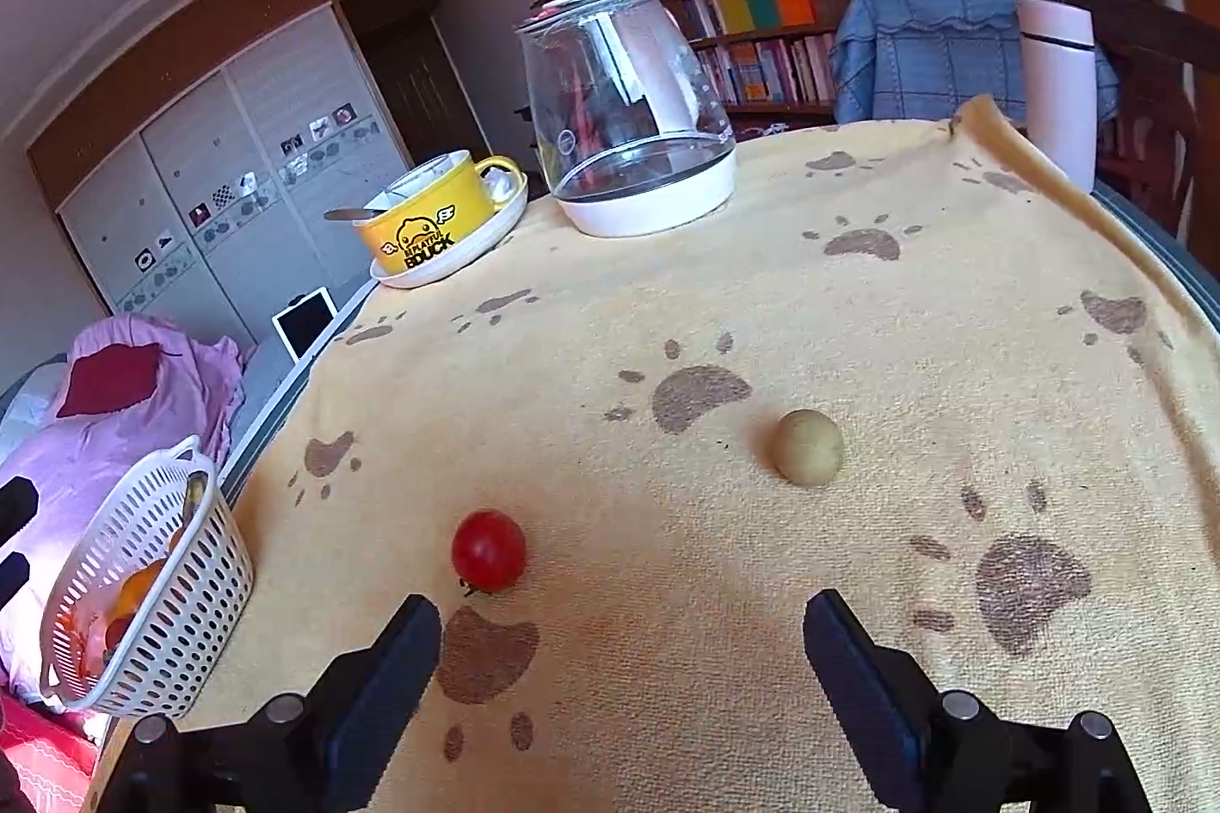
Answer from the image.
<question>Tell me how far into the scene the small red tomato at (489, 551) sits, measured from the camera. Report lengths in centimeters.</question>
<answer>18.1 cm</answer>
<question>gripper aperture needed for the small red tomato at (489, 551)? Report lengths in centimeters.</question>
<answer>2.8 cm</answer>
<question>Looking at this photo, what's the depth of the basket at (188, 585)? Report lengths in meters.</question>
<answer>0.184 m</answer>
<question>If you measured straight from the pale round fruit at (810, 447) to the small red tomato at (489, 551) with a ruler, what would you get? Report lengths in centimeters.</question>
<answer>11.6 cm</answer>
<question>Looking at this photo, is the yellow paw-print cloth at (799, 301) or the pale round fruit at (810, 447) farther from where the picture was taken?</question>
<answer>the yellow paw-print cloth</answer>
